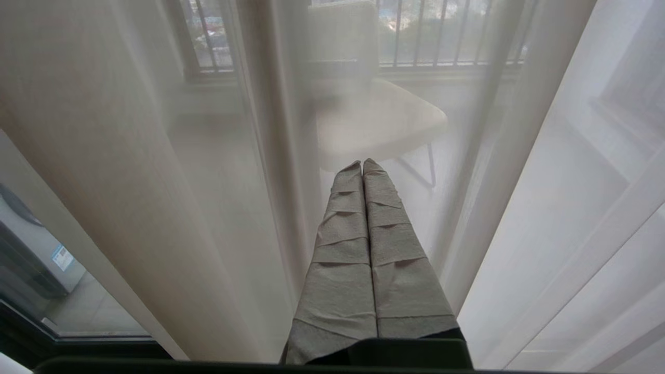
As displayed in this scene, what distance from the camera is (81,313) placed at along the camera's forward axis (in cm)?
112.0

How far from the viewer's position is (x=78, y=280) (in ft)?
3.93

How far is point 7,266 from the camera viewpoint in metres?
0.95

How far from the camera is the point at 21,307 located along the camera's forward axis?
3.089 ft

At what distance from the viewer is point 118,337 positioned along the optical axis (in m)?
1.03

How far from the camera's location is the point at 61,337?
1.03 m

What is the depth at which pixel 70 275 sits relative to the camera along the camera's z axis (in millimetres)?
1147
